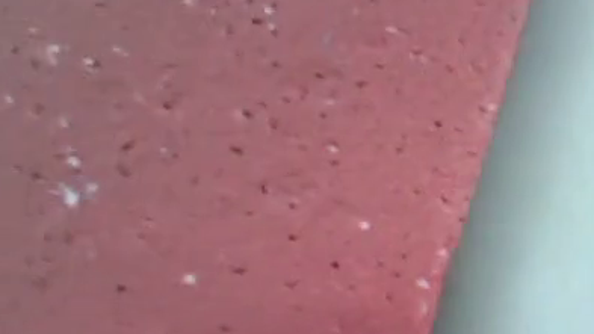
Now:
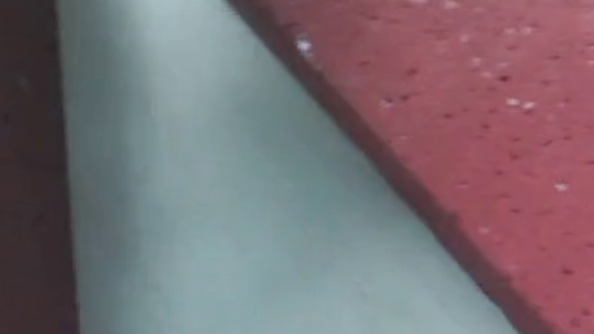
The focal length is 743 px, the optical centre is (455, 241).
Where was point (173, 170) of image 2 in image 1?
[556, 274]
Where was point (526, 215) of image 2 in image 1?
out of view
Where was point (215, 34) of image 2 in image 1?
out of view
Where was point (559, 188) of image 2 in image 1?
out of view
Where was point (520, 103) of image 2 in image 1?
out of view
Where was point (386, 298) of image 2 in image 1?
out of view
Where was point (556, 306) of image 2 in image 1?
out of view
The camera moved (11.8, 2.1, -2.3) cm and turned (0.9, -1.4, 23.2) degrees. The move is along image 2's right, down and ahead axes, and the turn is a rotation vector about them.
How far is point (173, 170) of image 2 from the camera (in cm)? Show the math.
In image 1: (556, 274)
Lens distortion: small
Corrected for the turn = (556, 274) rotated by (-0.9, 1.4, -23.2) degrees = (581, 239)
Shift in x = 581 − 173 = 408 px
Pixels from centre = 581 − 455 = 126 px
Depth = (focal length × move right − pixels from centre × move ahead) ÷ shift = (743 × 11.8 − 126 × (-2.3)) ÷ 408 = (8767.4 − (-289.8)) ÷ 408 = 9057.2 ÷ 408 = 22.2 cm
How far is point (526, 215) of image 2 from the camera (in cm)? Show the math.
In image 1: out of view, so can't triangulate
Depth by eye ≈ 17.4 cm
